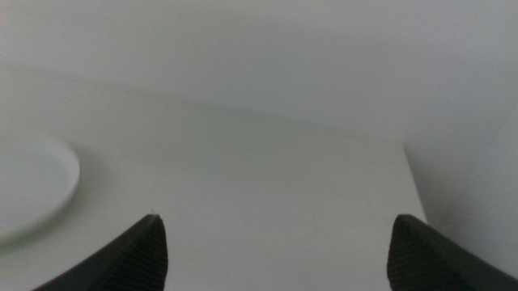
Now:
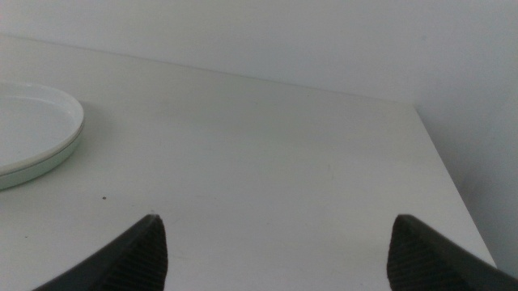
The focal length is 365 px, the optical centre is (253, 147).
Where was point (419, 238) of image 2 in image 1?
on the gripper
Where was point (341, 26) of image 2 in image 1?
[336, 69]
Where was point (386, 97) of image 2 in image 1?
[378, 135]
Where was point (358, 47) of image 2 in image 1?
[352, 89]
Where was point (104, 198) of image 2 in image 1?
hidden
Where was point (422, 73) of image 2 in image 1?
[414, 114]
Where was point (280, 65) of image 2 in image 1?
[276, 101]
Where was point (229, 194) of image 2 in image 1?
[218, 258]
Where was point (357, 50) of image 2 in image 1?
[351, 91]
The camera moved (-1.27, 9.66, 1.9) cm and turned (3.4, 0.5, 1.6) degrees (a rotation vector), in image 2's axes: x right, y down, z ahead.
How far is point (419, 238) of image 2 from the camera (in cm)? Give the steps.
In image 1: it moves with the camera, so can't triangulate
Estimated depth ≈ 9.9 cm
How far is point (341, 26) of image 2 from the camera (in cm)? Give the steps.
In image 1: (336, 69)
Lens distortion: small
Corrected for the turn = (336, 69) rotated by (-3.4, -0.5, -1.6) degrees = (330, 89)
Parallax in y = 89 − 26 = 63 px
Pixels from centre = 89 − 147 = -58 px
Depth = (focal length × move down − pixels from centre × move ahead) / parallax = (365 × 9.66 − (-58) × 1.9) / 63 = (3525.9 − (-110.2)) / 63 = 3636.1 / 63 = 57.7 cm
